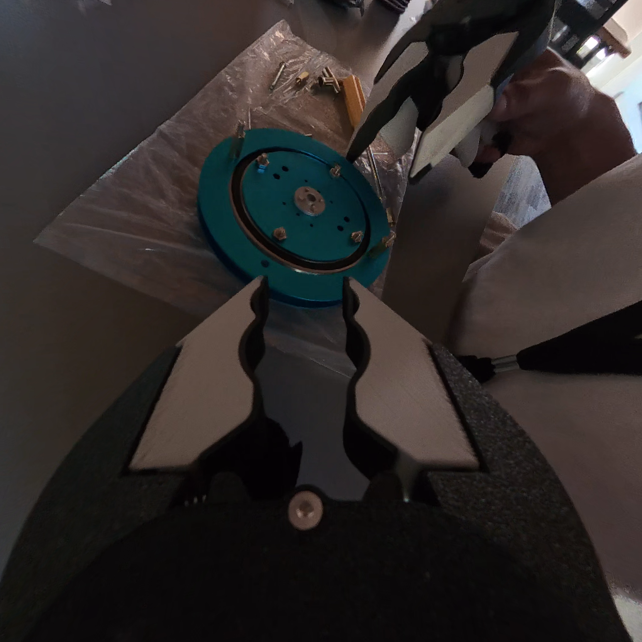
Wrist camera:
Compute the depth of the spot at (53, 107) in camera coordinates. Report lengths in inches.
6.4 in
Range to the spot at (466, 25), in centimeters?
20.2 cm
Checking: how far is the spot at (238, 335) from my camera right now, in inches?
3.8 in
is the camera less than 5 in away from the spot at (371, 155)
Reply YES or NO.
NO
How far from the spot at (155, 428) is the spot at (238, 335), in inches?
1.4 in
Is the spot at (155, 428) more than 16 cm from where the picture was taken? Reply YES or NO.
NO
